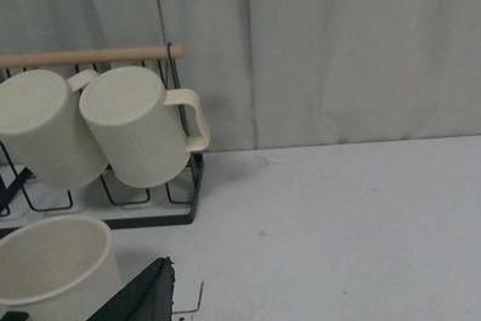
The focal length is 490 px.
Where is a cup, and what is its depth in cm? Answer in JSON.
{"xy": [131, 116], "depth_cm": 41.9}
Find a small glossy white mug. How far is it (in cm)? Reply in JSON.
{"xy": [52, 270], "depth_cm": 40.5}
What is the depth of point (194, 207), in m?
0.533
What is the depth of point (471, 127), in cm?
65.9
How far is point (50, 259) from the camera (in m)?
0.399
